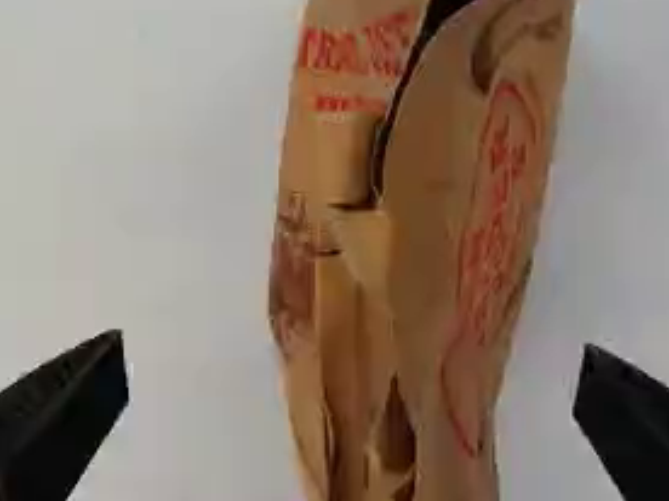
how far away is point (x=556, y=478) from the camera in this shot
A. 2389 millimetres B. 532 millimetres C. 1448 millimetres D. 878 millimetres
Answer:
B
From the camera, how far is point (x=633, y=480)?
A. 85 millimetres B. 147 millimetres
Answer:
B
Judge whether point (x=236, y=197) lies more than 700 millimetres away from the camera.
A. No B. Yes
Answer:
A
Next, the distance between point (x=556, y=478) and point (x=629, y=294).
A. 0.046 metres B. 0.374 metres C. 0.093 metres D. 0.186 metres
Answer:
D
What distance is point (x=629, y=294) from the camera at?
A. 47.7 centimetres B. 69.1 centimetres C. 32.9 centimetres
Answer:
A
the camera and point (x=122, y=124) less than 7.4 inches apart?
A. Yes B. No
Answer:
B
